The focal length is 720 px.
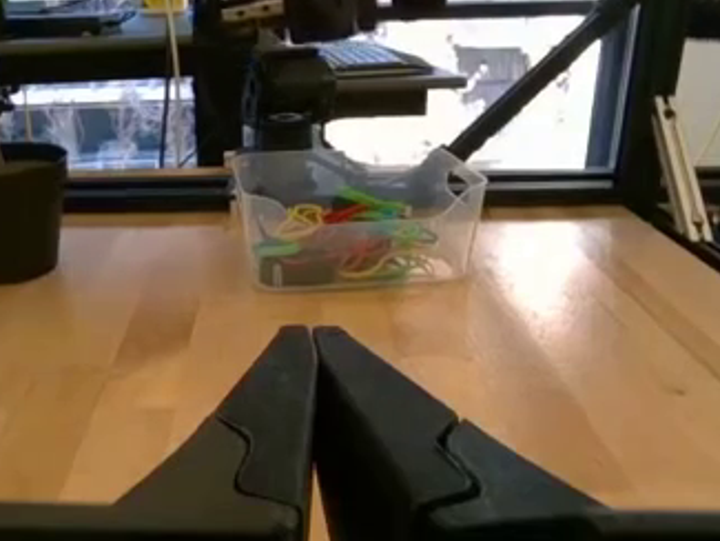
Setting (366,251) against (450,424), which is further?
(366,251)

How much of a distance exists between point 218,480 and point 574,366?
17.99 inches

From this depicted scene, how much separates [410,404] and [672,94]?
0.766 meters

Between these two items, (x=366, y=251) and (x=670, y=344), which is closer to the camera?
(x=670, y=344)

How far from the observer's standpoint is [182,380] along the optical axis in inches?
17.79

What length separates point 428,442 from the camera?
7.3cm

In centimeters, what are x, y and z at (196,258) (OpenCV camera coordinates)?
(-15.0, -1.1, 63.7)

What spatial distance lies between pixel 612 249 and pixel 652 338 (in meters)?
0.168

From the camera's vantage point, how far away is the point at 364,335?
518 millimetres

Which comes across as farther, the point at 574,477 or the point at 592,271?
the point at 592,271

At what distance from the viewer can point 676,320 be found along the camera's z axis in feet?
1.843

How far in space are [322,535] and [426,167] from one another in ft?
1.413

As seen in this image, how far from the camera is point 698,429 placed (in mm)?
439

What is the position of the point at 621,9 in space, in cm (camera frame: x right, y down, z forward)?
(24.5, -25.0, 72.3)

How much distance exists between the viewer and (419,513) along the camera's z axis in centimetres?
6.5

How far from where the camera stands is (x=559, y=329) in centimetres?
54.1

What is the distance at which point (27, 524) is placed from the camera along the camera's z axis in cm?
3.3

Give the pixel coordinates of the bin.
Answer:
(360, 220)
